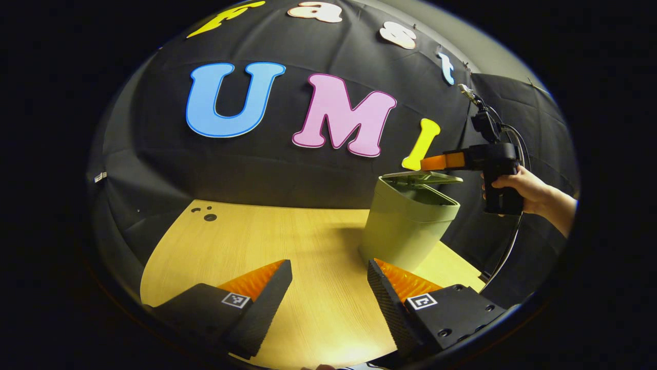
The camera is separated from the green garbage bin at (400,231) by 34 cm.
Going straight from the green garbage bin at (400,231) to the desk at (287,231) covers 38 cm.
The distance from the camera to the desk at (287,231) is 55 cm.
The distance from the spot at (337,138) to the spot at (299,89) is 24 cm.
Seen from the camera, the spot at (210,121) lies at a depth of 38 cm.
